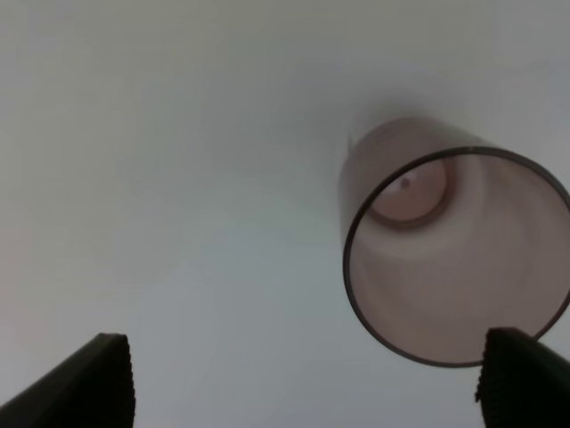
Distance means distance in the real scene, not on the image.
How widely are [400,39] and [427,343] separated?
0.126 m

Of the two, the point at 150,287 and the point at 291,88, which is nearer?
the point at 291,88

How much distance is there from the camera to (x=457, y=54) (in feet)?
0.754

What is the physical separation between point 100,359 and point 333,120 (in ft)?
0.542

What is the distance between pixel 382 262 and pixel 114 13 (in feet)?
0.516

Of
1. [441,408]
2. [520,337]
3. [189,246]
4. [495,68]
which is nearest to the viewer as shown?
[520,337]

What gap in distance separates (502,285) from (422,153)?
0.209ft

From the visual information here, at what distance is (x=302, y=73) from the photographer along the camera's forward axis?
0.234 m

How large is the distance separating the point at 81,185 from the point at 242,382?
0.126 metres

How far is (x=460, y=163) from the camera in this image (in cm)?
24.2

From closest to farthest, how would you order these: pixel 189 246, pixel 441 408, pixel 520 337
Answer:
pixel 520 337
pixel 189 246
pixel 441 408

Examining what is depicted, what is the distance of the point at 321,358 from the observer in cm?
27.4

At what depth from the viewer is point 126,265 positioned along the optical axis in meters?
0.263

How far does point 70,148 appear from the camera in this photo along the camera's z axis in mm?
247

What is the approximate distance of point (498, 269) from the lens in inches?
7.91

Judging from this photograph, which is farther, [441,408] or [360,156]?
[441,408]

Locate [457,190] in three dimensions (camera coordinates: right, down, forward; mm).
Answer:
(79, -10, 248)

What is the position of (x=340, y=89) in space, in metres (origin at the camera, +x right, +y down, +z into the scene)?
(0.025, -0.053, 0.235)

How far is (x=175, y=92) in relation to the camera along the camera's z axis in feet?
0.781

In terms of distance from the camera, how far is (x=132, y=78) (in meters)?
0.237

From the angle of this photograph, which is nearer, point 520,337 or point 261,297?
point 520,337

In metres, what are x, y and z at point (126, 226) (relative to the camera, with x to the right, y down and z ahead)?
(-0.075, 0.007, 0.257)
